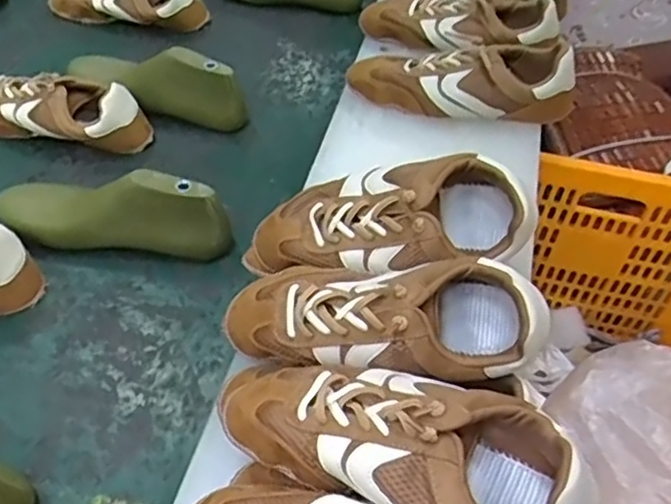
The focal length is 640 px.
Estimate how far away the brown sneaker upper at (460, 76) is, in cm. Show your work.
Edges: (349, 86), (575, 64)
Actual span ≈ 26.3 cm
Span in pixels = sqrt((575 - 349)^2 + (86 - 64)^2) = 227 px
Depth = focal length * actual span / span in pixels = 640 * 26.3 / 227 = 74.1 cm
